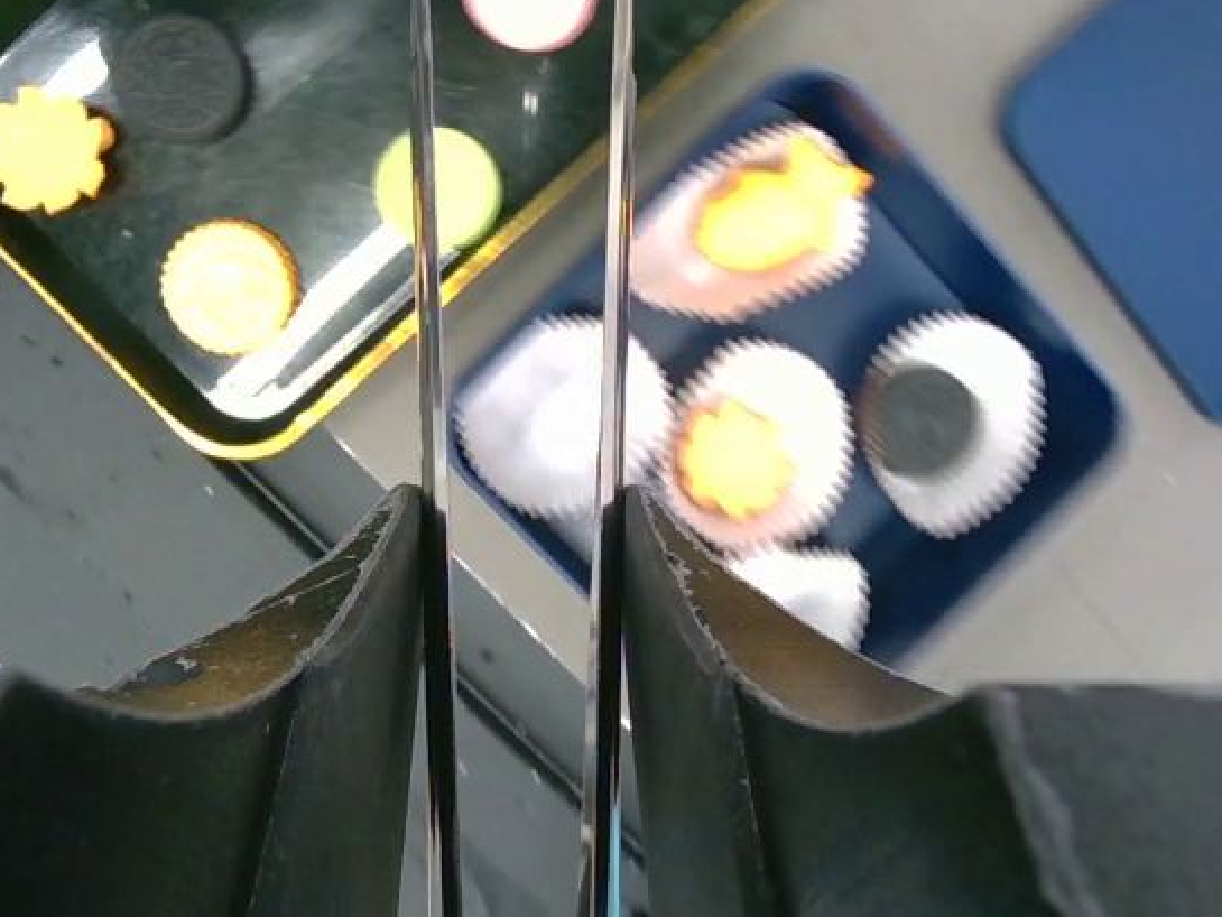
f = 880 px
Measured across, the orange round dotted biscuit @ (227, 276) comes to 5 centimetres.
The estimated depth of the orange round dotted biscuit @ (227, 276) from the camera is 32 centimetres.
The 3D distance between the small blue tray @ (924, 265) and the orange round dotted biscuit @ (227, 276) comes to 27 centimetres.
